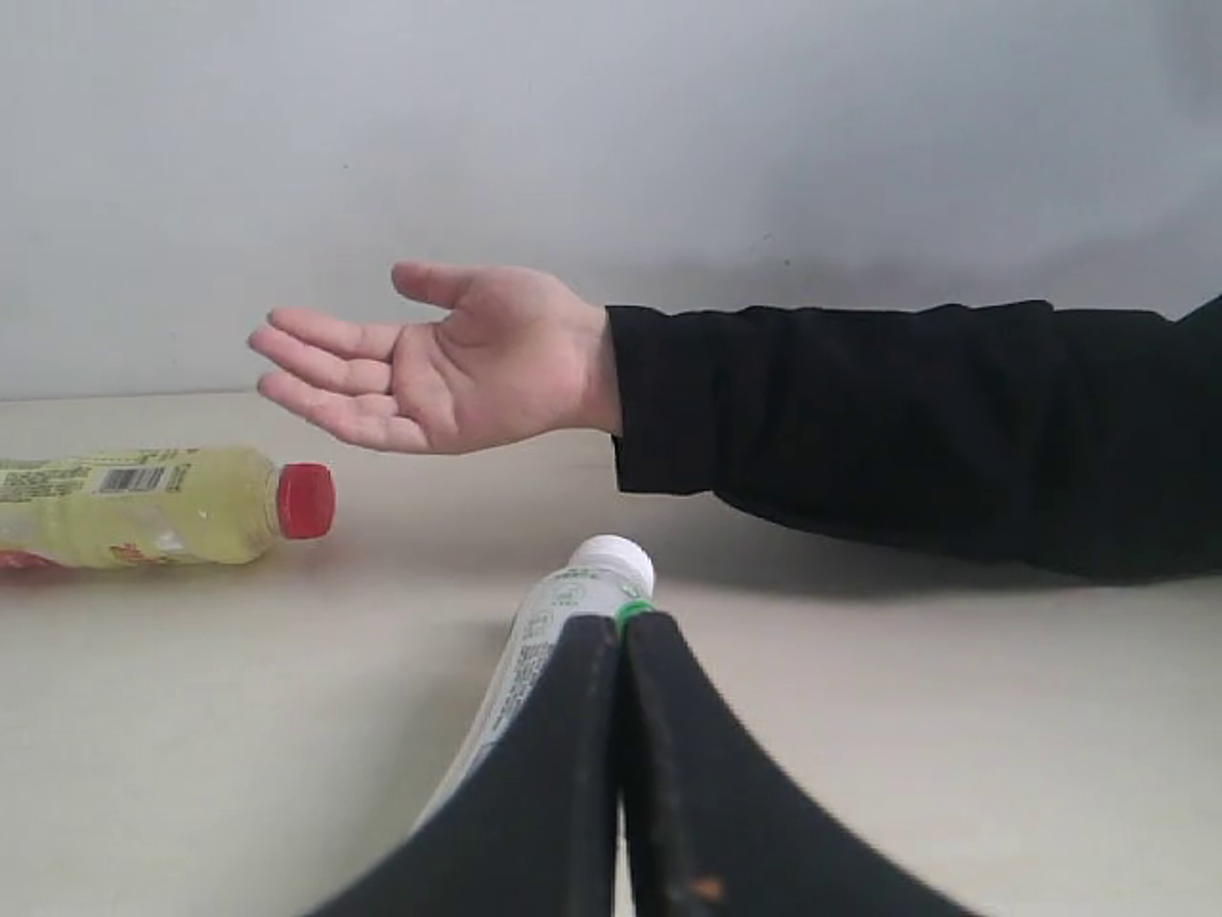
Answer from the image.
A point one quarter of the way from the yellow bottle seen at (x=104, y=511) toward the red cap seen at (x=308, y=488) lies on which side of the yellow bottle seen at (x=104, y=511), right or left? -> Right
In Hebrew reading order, which of the yellow bottle seen at (x=104, y=511) or the red cap seen at (x=308, y=488) would be read first? -> The red cap
